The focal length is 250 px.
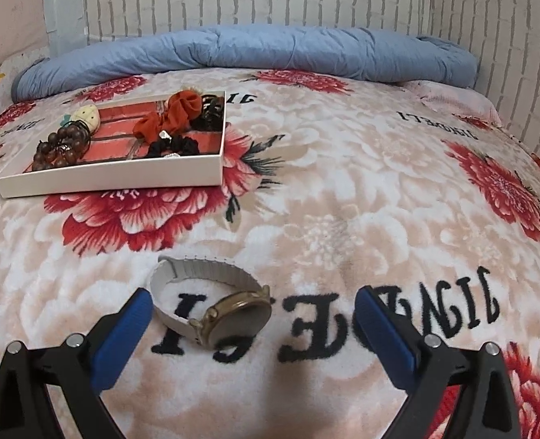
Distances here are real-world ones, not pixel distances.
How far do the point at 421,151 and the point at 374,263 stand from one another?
0.266 meters

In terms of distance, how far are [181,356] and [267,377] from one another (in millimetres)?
51

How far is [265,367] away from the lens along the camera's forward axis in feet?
0.409

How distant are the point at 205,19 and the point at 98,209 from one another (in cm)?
115.2

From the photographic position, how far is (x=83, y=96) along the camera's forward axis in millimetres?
542

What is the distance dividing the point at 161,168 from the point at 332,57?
71.2cm

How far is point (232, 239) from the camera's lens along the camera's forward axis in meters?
0.198

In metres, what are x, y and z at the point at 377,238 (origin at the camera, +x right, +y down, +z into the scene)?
(0.093, 0.017, 0.200)

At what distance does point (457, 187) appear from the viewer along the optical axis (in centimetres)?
27.5

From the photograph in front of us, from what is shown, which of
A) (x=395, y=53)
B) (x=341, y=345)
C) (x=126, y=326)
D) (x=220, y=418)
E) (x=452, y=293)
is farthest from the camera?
(x=395, y=53)

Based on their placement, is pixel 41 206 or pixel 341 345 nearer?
pixel 341 345

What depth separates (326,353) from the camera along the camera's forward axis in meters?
0.131

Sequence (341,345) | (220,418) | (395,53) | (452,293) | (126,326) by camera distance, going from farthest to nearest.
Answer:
1. (395,53)
2. (452,293)
3. (341,345)
4. (220,418)
5. (126,326)

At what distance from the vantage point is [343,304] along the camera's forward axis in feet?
0.514

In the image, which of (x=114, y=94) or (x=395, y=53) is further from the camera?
(x=395, y=53)

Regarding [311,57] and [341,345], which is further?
[311,57]

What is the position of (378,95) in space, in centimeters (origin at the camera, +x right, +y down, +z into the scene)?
(30.4, -33.5, 57.8)

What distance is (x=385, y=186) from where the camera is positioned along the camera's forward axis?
257 mm

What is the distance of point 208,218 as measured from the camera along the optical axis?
21.4cm

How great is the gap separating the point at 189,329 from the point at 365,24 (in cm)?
138.7

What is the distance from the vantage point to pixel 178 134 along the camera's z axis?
11.66 inches

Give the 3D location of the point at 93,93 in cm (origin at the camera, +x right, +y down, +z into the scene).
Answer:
(-49.8, -36.1, 51.5)

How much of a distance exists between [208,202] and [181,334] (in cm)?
13.2
